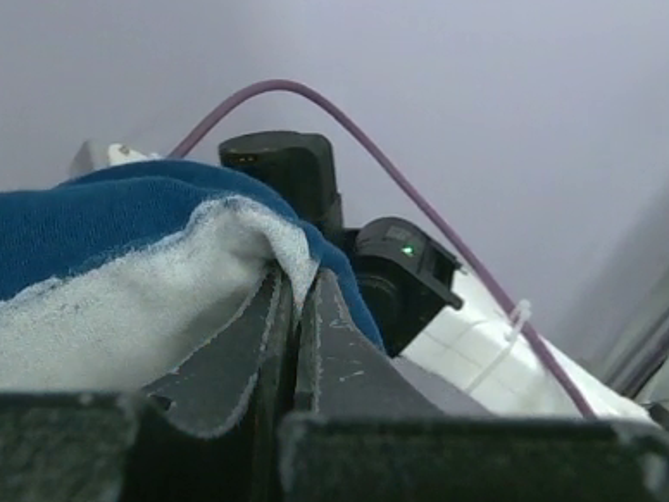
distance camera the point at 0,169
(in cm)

66.7cm.

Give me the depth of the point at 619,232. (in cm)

73.0cm.

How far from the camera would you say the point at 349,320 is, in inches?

4.3in.

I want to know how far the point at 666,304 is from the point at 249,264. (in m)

0.745m.

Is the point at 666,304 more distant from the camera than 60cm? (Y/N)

Y.

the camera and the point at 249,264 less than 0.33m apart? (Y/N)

Y.

